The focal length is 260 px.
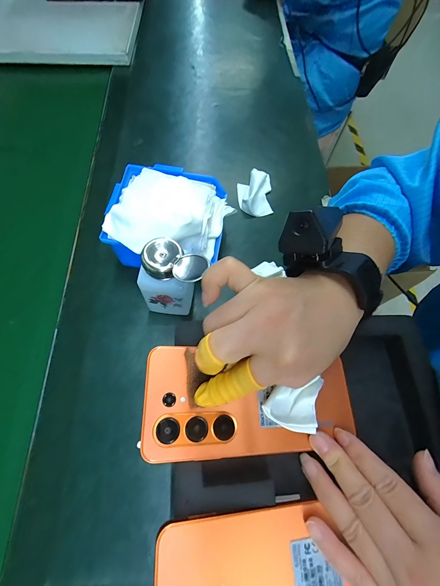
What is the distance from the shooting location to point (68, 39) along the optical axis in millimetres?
552

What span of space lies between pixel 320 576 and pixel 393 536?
5.7 centimetres

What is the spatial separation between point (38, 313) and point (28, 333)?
2.6 centimetres

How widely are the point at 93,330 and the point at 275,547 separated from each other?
0.27 meters

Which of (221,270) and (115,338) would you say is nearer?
(221,270)

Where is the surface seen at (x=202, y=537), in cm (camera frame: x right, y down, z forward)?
(-1.1, 15.2, 15.9)

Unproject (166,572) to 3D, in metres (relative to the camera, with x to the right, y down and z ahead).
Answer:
(-0.031, 0.162, 0.149)

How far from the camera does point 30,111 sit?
1.791 ft

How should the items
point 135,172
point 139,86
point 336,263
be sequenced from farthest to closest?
point 139,86 → point 135,172 → point 336,263

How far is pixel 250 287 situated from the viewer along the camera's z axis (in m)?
0.17

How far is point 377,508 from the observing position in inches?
6.38

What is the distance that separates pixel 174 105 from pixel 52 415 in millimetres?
548

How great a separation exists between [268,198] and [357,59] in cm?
79.0

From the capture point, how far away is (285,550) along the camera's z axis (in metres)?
0.17

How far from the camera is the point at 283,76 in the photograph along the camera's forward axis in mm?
608

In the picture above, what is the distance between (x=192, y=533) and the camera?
15.9 cm

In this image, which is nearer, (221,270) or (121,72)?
(221,270)

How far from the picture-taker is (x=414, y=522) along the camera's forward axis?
151 mm

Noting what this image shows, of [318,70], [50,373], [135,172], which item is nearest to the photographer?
[50,373]

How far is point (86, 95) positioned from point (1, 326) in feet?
1.69

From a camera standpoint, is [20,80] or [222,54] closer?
[20,80]

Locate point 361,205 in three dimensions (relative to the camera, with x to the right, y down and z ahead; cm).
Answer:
(13.1, -8.1, 23.6)

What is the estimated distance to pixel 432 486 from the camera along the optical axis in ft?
0.57
